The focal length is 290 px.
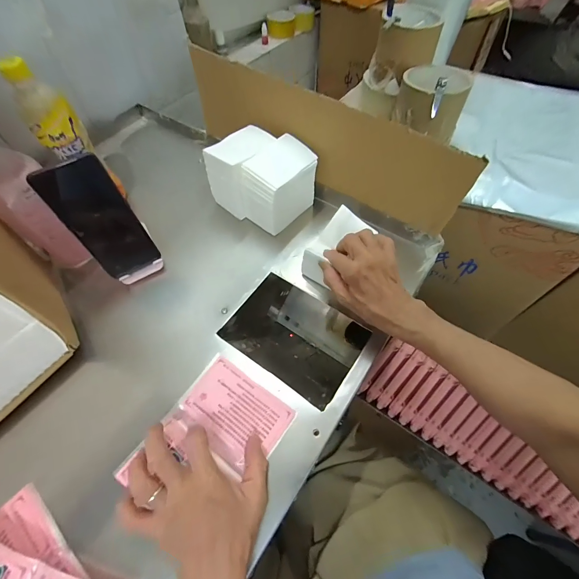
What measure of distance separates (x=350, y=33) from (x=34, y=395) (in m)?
1.217

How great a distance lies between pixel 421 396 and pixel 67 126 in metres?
0.632

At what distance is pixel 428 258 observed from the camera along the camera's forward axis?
0.454 meters

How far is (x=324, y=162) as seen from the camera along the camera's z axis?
1.583 feet

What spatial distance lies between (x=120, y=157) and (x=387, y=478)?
77.4 cm

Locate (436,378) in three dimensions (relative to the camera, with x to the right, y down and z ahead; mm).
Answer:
(205, 124, 408)

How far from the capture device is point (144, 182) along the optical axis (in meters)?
0.584

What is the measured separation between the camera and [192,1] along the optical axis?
746 mm

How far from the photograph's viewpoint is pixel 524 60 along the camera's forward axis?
1142 mm

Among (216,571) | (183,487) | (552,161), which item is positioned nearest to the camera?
(216,571)

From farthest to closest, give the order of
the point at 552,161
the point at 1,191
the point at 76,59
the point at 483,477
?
the point at 76,59, the point at 552,161, the point at 483,477, the point at 1,191

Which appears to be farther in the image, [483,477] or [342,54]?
[342,54]

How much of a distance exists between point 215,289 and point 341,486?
0.381 m

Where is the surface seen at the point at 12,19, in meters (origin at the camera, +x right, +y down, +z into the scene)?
(-0.430, -0.419, 0.453)

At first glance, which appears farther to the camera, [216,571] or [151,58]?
[151,58]

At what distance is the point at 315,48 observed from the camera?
1047 mm

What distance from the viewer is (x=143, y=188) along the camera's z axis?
1.887 ft

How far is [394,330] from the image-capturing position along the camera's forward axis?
335 mm

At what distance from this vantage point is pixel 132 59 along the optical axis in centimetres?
61.6

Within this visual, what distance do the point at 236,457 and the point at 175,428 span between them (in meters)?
0.075

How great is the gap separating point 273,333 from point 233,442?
0.236 meters

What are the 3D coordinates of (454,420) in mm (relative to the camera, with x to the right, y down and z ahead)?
(226, 180, 402)

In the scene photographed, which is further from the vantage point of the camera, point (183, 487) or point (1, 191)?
point (1, 191)
